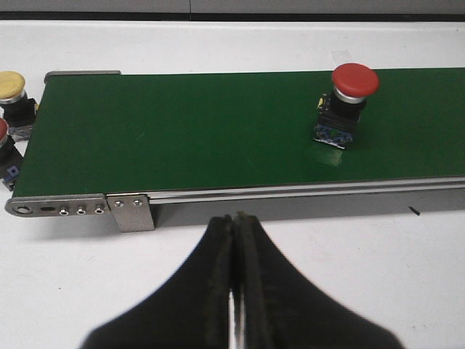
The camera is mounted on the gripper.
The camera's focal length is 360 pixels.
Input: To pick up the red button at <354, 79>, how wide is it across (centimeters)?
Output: About 3.9 cm
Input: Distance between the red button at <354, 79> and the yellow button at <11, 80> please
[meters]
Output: About 0.333 m
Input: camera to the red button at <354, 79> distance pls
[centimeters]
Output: About 30.7 cm
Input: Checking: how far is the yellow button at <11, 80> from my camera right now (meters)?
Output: About 0.364 m
